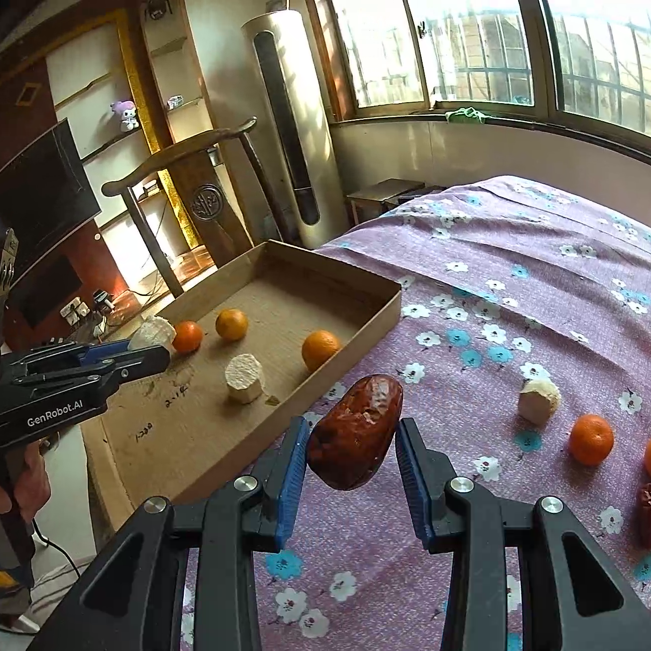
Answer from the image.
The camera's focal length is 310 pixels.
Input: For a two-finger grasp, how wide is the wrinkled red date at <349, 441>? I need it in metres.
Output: roughly 0.026 metres
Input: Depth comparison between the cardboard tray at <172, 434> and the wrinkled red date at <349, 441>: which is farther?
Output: The cardboard tray, I'd say.
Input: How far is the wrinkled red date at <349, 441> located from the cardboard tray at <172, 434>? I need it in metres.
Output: The distance is about 0.201 metres.
